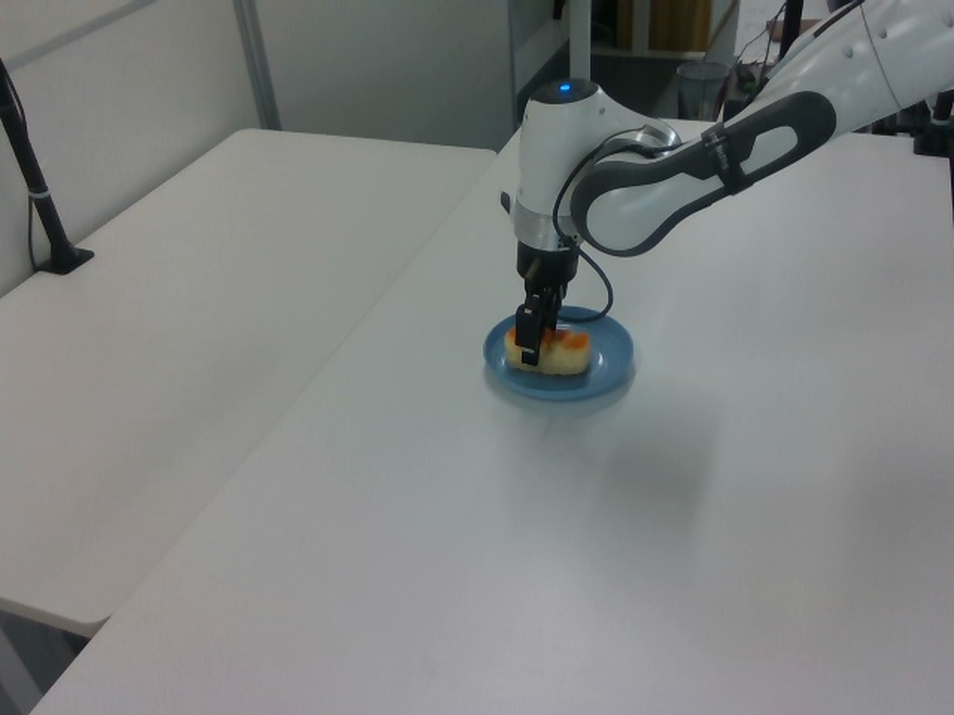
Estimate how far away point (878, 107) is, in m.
0.83
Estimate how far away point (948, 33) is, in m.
0.77
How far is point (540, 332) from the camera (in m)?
1.11
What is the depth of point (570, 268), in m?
1.07
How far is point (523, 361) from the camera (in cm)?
114.3
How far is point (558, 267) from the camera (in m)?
1.06
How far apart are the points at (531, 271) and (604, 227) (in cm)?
18.6
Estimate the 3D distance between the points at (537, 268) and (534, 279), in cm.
1.6
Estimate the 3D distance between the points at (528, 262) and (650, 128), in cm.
20.9
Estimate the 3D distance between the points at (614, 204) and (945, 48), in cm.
31.0
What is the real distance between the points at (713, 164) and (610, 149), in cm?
12.0
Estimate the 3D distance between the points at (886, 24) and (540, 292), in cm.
45.5
